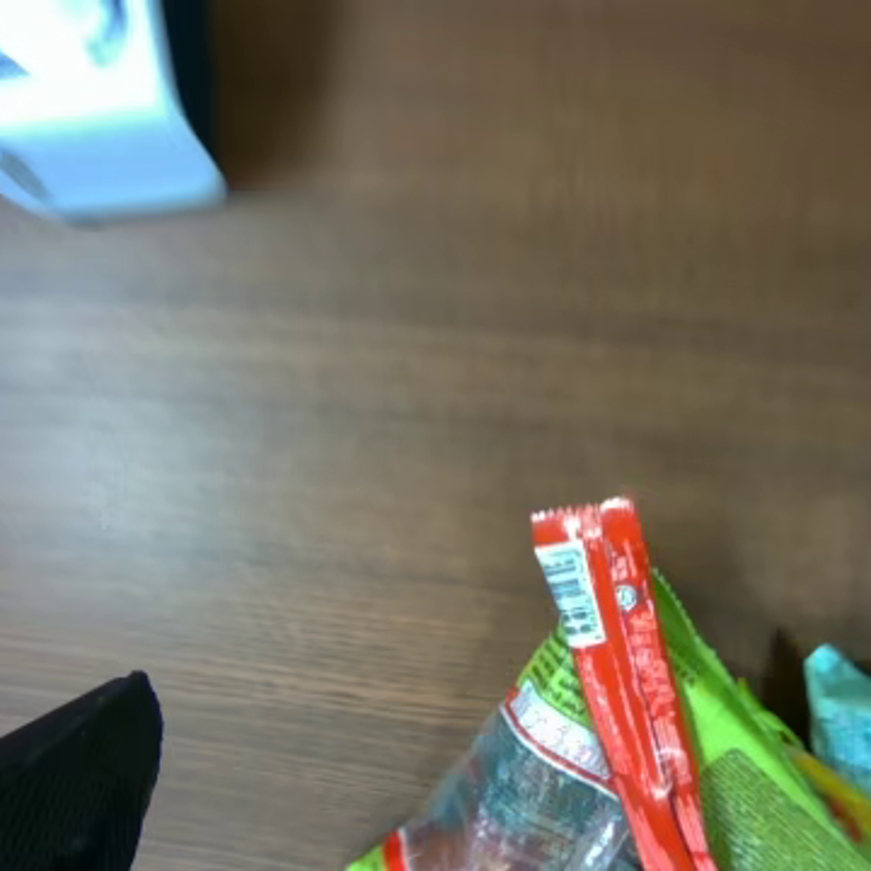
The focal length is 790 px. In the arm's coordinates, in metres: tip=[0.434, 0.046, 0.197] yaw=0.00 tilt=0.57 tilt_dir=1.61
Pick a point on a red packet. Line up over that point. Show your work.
Red packet: pixel (589, 548)
Going straight down, the gripper lands at: (552, 613)
Error right in the image ≈ 0.011 m
Error up in the image ≈ 0.020 m
Image right, in the arm's axes = (cos(yaw), sin(yaw)) = (cos(0.00), sin(0.00)) = (1.000, 0.000)
Image up, in the arm's axes = (-sin(yaw), cos(yaw)) = (0.000, 1.000)
Move = error right × image right + error up × image up = 0.011 × (1.000, 0.000) + 0.020 × (0.000, 1.000) = (0.011, 0.020) m
New position = tip + move = (0.434, 0.046) + (0.011, 0.020) = (0.445, 0.066) m
Distance to move = √(0.011² + 0.020²) = 0.023 m
Already lined up (within 0.02 m)? 0.023 ≥ 0.02, so no
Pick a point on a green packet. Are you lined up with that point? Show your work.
Green packet: pixel (521, 811)
Going straight down, the gripper lands at: (552, 613)
Error right in the image ≈ -0.010 m
Error up in the image ≈ -0.065 m
Image right, in the arm's axes = (cos(yaw), sin(yaw)) = (cos(0.00), sin(0.00)) = (1.000, 0.000)
Image up, in the arm's axes = (-sin(yaw), cos(yaw)) = (0.000, 1.000)
Move = error right × image right + error up × image up = -0.010 × (1.000, 0.000) + (-0.065) × (0.000, 1.000) = (-0.010, -0.065) m
New position = tip + move = (0.434, 0.046) + (-0.010, -0.065) = (0.424, -0.019) m
Distance to move = √((-0.010)² + (-0.065)²) = 0.066 m
Lined up (within 0.02 m)? 0.066 ≥ 0.02, so no
